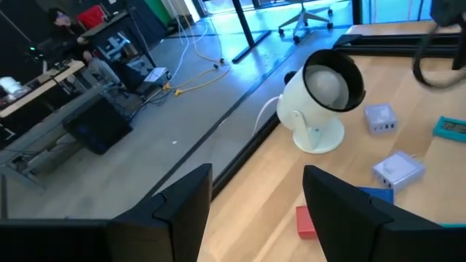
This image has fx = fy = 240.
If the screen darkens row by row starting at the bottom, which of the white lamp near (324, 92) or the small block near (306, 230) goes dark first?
the small block
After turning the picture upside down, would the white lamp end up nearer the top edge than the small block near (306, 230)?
no
